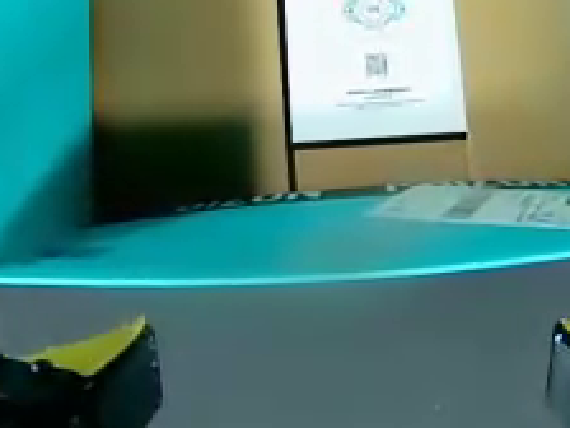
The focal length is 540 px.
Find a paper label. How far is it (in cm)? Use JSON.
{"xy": [372, 54], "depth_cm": 34.3}
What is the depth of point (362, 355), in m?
0.351
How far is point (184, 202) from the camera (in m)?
0.340
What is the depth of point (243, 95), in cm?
34.2
